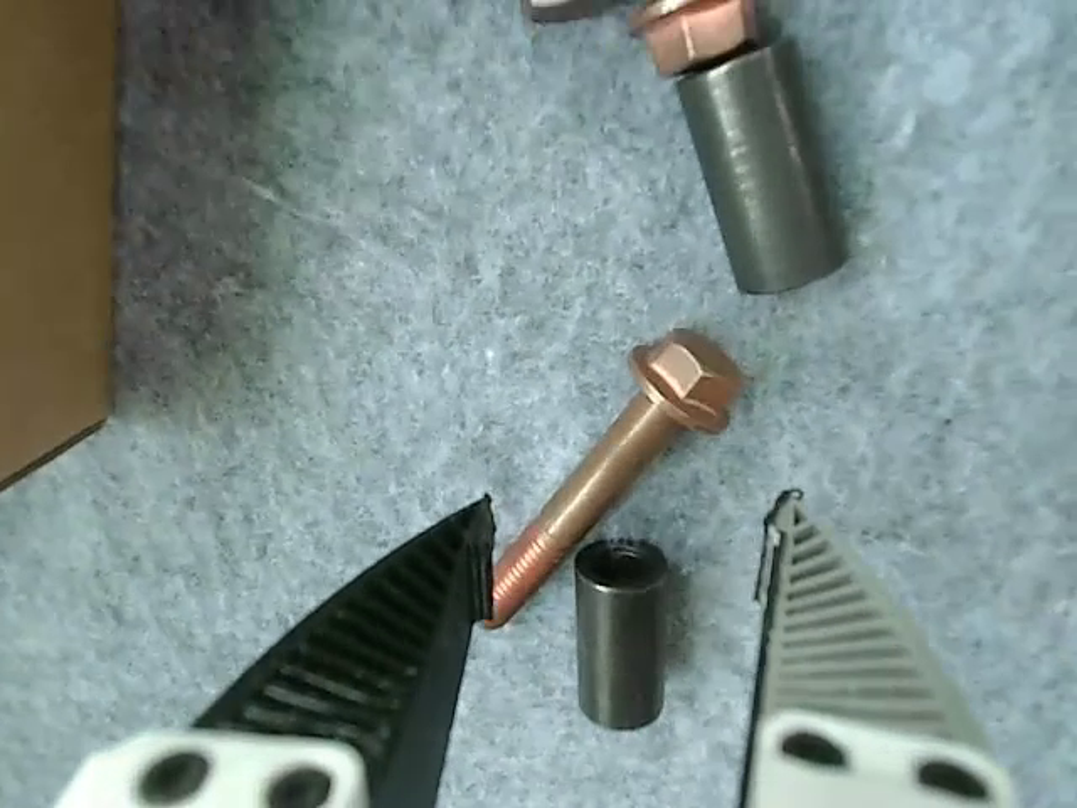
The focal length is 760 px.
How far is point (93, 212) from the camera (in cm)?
13.3
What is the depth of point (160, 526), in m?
0.166
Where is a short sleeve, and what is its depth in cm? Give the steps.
Position in the image: (621, 632)
Edge pixels: (621, 537), (621, 729)
Apparent span = 729 - 537 = 192 px
Real span: about 3.8 cm
Depth = focal length * real span / apparent span = 760 * 3.8 / 192 = 15.0 cm
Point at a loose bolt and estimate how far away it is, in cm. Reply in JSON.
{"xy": [615, 463], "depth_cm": 13.8}
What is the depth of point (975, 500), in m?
0.141
